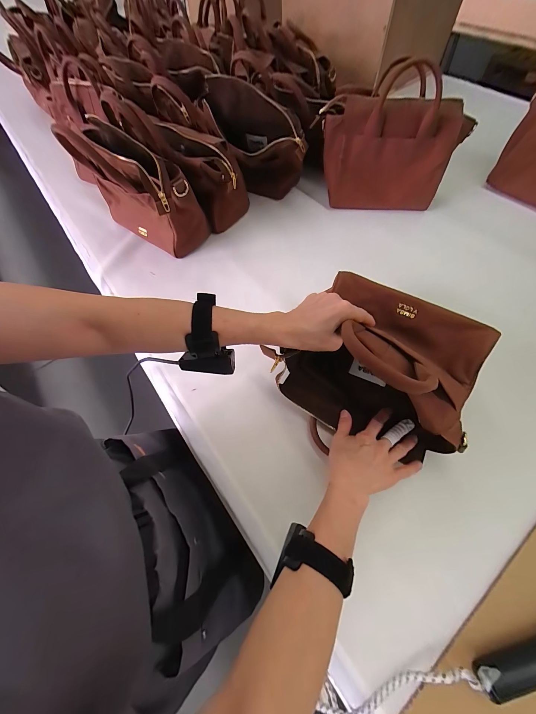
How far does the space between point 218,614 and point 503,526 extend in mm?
406

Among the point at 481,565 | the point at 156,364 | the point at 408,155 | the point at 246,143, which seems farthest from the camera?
the point at 246,143

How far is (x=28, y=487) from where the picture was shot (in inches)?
6.51

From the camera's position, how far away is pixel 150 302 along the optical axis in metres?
0.284

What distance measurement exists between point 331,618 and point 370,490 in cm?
12.9

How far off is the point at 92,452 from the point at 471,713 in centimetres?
49.3

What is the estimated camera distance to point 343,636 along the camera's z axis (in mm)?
320

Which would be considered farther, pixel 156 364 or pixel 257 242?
pixel 257 242

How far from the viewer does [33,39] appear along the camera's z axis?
813 millimetres

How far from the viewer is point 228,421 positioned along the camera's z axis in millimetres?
439

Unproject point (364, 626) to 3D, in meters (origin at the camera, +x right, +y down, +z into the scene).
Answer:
(0.121, 0.336, 0.322)

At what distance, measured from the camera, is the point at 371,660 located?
301mm

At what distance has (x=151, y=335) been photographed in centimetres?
27.7

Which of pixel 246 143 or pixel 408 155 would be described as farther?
pixel 246 143

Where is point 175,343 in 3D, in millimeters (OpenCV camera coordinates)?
(-105, -15, 293)

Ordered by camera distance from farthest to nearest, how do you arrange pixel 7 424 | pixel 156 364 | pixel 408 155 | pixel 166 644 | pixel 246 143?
pixel 246 143, pixel 408 155, pixel 156 364, pixel 166 644, pixel 7 424

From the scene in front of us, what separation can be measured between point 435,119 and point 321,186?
0.974 feet

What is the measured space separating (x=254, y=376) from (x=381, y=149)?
0.582 meters

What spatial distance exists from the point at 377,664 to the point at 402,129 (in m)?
0.885

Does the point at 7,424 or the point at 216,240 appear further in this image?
the point at 216,240

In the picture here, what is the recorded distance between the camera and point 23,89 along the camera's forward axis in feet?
3.241

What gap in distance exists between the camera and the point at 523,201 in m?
0.676

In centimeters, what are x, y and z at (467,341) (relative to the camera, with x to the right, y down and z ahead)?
(27.9, -2.2, 36.0)
